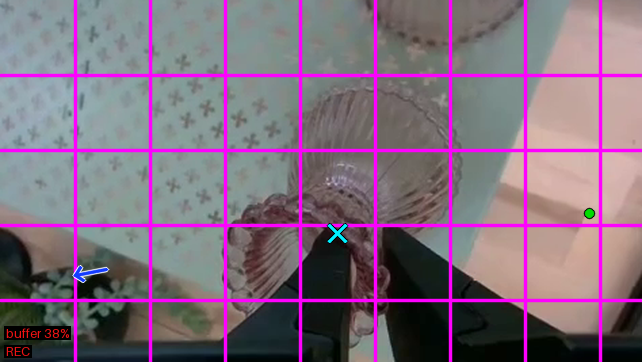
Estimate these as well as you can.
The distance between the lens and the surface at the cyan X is 0.099 m.
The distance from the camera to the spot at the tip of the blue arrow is 0.343 m.
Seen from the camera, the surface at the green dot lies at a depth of 0.288 m.
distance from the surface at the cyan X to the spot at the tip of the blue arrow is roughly 0.317 m
